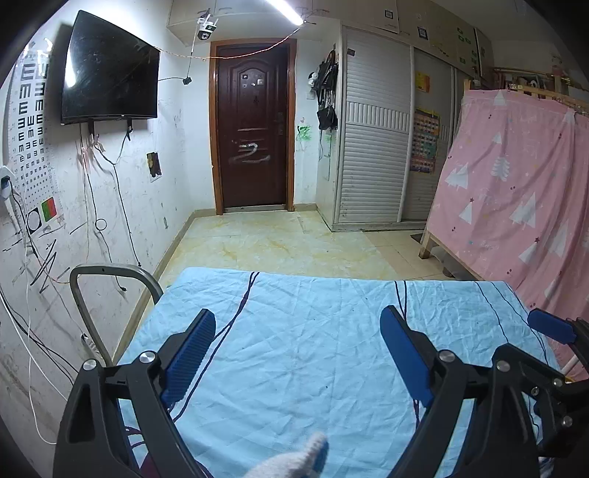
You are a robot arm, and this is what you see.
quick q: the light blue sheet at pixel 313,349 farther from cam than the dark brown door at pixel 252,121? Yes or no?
no
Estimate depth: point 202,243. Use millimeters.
1930
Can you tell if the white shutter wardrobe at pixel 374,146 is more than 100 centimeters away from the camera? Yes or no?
yes
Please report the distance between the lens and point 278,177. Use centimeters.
251
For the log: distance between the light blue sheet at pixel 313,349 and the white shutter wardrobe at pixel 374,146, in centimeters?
200
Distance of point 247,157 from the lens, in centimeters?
233
